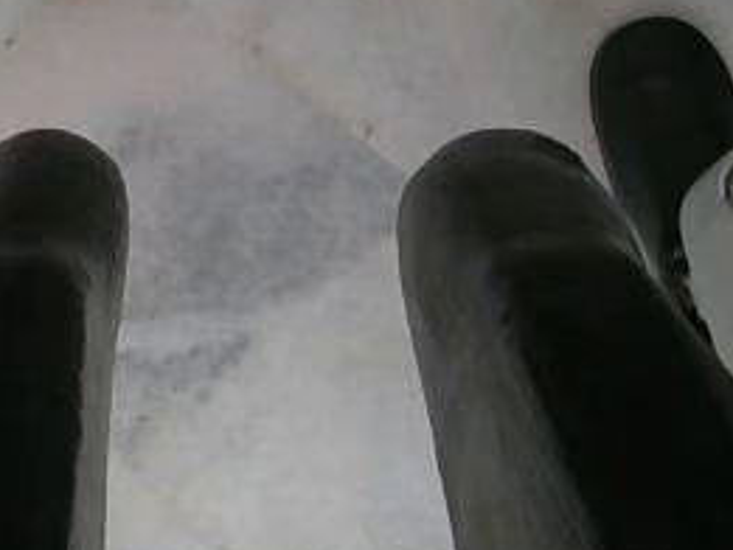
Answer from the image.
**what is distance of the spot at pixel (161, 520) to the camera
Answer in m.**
Its depth is about 0.681 m.

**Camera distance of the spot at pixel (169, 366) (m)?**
Around 0.660 m.

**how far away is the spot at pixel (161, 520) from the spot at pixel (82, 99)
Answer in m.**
Approximately 0.249 m.

